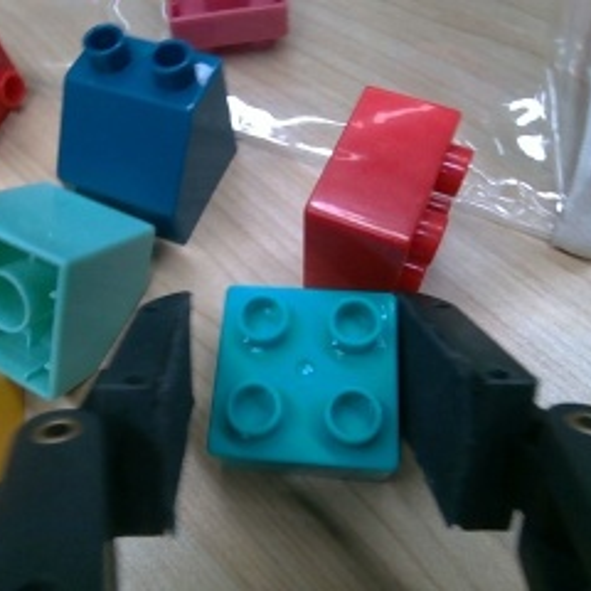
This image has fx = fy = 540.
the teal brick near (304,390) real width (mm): 28
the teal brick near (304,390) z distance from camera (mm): 84
